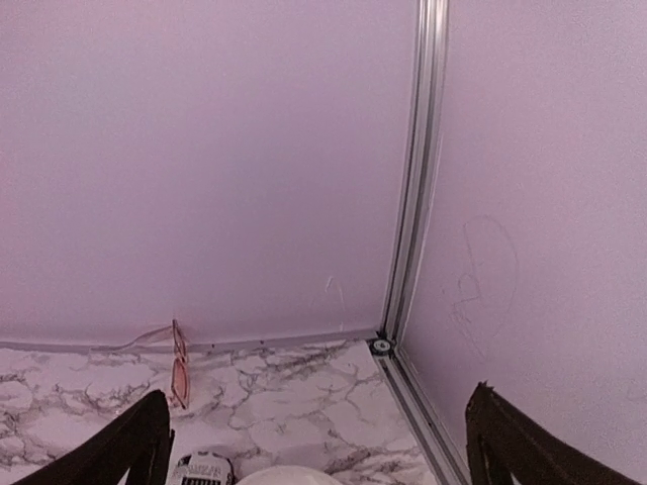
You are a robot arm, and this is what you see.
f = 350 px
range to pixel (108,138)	0.375 m
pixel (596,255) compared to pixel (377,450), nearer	pixel (596,255)
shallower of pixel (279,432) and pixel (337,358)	pixel (279,432)
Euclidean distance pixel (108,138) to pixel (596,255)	0.524 m
